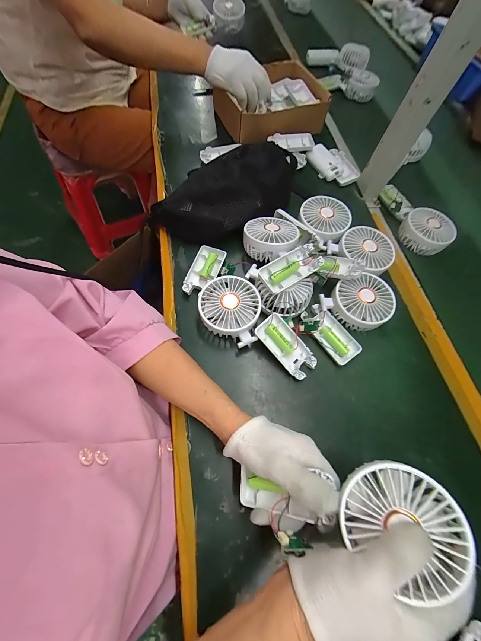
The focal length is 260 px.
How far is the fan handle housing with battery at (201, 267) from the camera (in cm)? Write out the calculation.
Edge pixels: (212, 247), (189, 295)
Actual span ≈ 8.8 cm
Apparent span = √((212 − 189)² + (295 − 247)²) = 53 px
Depth = focal length × actual span ÷ apparent span = 260 × 8.8 ÷ 53 = 43.2 cm
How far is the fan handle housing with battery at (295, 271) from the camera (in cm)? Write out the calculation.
Edge pixels: (264, 284), (317, 253)
Actual span ≈ 8.9 cm
Apparent span = √((317 − 264)² + (284 − 253)²) = 61 px
Depth = focal length × actual span ÷ apparent span = 260 × 8.9 ÷ 61 = 37.9 cm
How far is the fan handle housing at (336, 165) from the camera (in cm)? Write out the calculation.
Edge pixels: (315, 144), (348, 185)
Actual span ≈ 11.1 cm
Apparent span = √((348 − 315)² + (185 − 144)²) = 53 px
Depth = focal length × actual span ÷ apparent span = 260 × 11.1 ÷ 53 = 54.5 cm
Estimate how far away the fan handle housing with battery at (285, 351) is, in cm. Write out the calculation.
Edge pixels: (259, 324), (306, 377)
Actual span ≈ 10.0 cm
Apparent span = √((306 − 259)² + (377 − 324)²) = 71 px
Depth = focal length × actual span ÷ apparent span = 260 × 10.0 ÷ 71 = 36.6 cm
